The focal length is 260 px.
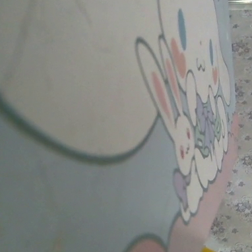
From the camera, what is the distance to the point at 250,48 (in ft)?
2.274

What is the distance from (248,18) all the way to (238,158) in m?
0.369

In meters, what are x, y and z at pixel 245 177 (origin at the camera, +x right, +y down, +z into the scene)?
(0.294, 0.129, 0.649)

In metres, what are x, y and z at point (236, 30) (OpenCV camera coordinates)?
(0.291, -0.251, 0.709)

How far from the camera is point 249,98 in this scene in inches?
26.63

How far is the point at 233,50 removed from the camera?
2.313 ft

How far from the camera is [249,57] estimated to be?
690 mm

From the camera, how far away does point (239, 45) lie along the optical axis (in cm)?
70.2

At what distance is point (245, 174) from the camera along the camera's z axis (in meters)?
0.650

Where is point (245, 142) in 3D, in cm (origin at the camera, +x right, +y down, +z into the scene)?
(29.9, 4.1, 66.2)

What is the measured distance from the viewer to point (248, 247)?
62.2 cm

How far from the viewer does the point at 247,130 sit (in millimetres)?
665

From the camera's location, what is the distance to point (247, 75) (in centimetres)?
68.6
